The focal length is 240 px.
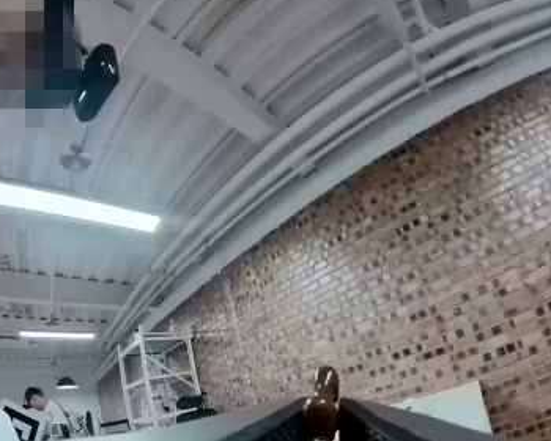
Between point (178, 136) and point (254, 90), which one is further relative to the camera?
point (178, 136)

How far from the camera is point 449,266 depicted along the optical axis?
1109 mm

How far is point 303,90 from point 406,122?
0.815 metres

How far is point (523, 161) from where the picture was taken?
98.6 centimetres

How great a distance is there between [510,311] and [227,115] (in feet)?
6.690

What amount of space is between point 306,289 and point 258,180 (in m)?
0.911

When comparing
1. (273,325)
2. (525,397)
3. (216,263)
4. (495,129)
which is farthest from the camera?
(216,263)

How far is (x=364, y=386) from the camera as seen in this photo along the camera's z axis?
1181 millimetres

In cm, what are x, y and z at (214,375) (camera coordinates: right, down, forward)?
(-71.6, 157.7, 218.5)

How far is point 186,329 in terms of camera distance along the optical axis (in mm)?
2721

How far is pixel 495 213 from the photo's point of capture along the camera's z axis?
1023 mm

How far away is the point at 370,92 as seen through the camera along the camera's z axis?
1468 millimetres

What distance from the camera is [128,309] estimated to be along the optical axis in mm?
3406

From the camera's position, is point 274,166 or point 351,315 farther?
point 274,166

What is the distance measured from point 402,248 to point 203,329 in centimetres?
226.6

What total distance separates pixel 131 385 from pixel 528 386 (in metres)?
3.576

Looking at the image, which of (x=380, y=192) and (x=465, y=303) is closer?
(x=465, y=303)

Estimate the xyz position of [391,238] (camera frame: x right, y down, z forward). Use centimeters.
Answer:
(73.8, 9.2, 141.9)

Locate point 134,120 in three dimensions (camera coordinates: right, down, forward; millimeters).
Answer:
(-1060, -778, 1756)

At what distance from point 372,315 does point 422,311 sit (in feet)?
1.070

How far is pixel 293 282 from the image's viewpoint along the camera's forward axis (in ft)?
6.069

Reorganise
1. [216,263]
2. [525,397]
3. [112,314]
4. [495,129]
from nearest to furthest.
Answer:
[525,397] → [495,129] → [216,263] → [112,314]

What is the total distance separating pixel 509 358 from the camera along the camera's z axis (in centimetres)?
70.2
